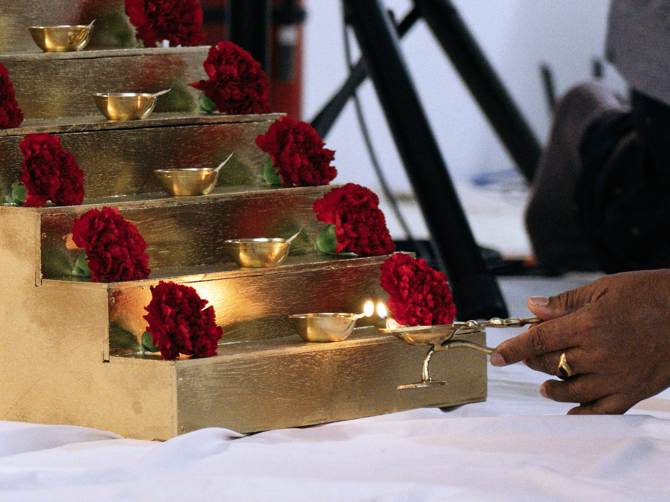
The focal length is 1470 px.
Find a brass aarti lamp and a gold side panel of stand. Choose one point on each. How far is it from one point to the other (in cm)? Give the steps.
Brass aarti lamp: pixel (444, 339), depth ≈ 127.5 cm
Gold side panel of stand: pixel (323, 386), depth ≈ 128.8 cm
Offset in the image plane ≈ 11.3 cm
Depth offset = 128.8 - 127.5 = 1.3 cm
Distance = √(offset in the image plane² + depth offset²) = √(11.3² + 1.3²) = 11.4 cm
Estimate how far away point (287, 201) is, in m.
1.400
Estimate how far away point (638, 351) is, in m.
1.197
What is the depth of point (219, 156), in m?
1.438
